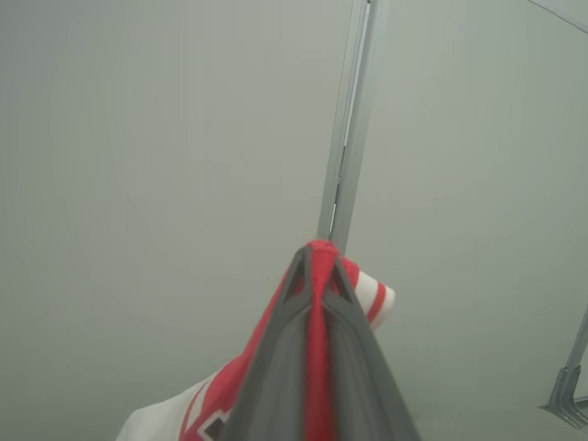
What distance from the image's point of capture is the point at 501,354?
82.5 centimetres

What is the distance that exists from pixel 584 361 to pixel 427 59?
1.129m

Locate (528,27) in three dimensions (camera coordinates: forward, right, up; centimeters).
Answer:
(64.4, 55.6, 46.1)

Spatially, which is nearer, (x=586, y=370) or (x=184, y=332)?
(x=184, y=332)

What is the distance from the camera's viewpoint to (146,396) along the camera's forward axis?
558mm

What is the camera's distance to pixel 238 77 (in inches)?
20.22

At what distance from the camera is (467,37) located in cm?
61.4

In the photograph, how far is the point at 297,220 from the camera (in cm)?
59.3

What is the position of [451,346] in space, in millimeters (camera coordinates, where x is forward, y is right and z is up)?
(769, 414, -333)

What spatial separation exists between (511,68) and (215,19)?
0.664 meters

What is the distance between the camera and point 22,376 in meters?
0.486

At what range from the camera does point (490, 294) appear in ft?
2.544

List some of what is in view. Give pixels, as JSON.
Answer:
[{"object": "garment", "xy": [373, 297]}]

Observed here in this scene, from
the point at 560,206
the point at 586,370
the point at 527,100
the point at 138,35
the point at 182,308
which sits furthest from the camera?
the point at 586,370

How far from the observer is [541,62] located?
67.2 cm

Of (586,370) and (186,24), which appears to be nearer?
(186,24)

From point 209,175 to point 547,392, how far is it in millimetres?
1239

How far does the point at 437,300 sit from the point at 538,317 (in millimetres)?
399
